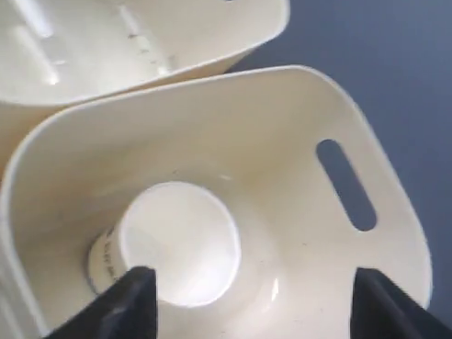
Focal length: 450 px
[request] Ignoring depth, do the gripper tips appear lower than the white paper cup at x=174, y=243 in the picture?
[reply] Yes.
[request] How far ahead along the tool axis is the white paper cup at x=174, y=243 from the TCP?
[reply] Roughly 12.0 centimeters.
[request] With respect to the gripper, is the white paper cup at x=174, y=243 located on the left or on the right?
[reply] Left.
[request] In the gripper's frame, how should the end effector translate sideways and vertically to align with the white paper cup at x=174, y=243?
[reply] 4.5 centimeters left, then 4.8 centimeters down.
